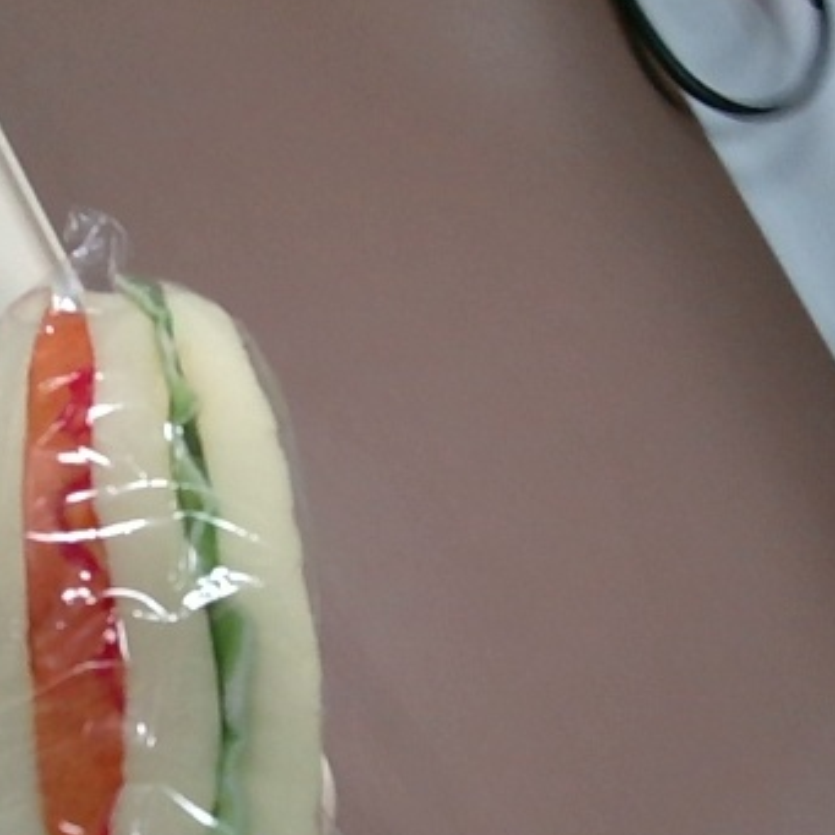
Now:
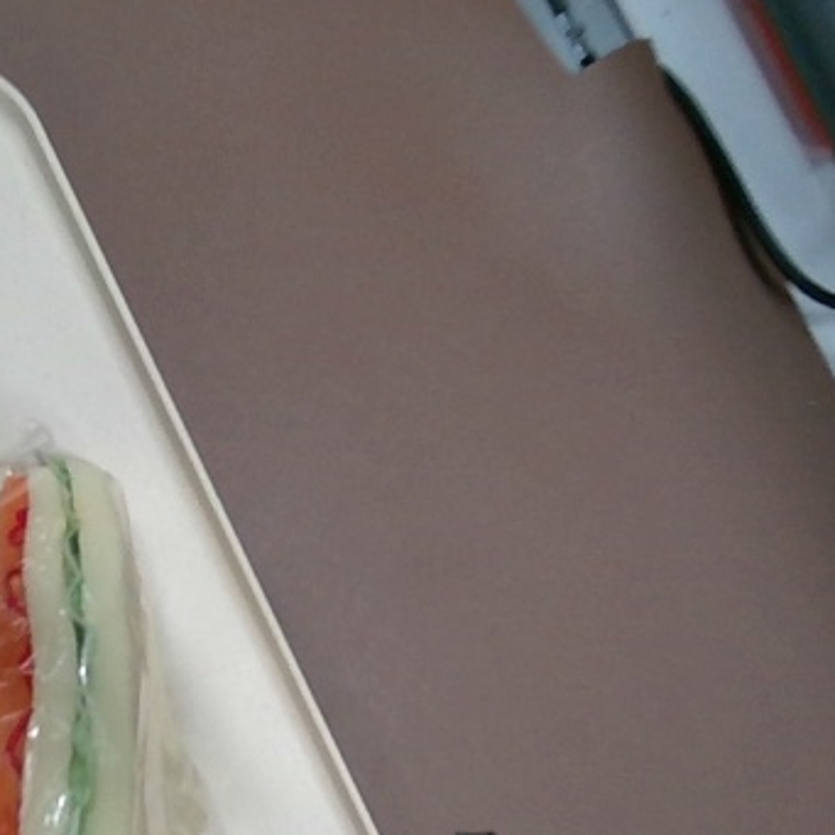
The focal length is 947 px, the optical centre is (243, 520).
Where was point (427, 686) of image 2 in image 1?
[315, 498]
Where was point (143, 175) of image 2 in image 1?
out of view
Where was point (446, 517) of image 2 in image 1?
[331, 332]
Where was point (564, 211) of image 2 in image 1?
[447, 26]
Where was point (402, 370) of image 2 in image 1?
[283, 187]
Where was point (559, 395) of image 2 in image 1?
[445, 210]
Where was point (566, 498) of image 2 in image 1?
[455, 313]
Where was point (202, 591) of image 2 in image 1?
hidden
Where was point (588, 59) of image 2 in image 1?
out of view
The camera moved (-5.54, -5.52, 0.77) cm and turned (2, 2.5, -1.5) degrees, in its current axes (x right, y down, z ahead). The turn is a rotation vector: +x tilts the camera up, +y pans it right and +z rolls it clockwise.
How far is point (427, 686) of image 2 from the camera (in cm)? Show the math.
In image 1: (315, 498)
Lens distortion: small
Corrected for the turn = (315, 498) rotated by (-2, -2.5, 1.5) degrees = (274, 532)
Parallax in y = 532 − 686 = -154 px
Pixels from centre = 532 − 520 = 12 px
Depth = (focal length × move down − pixels from centre × move ahead) ÷ parallax = (947 × (-5.52) − 12 × 0.77) ÷ (-154) = (-5227.44 − 9.24) ÷ (-154) = -5236.68 ÷ (-154) = 34.0 cm
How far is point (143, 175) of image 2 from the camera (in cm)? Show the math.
In image 1: out of view, so can't triangulate
Estimated depth ≈ 32.5 cm
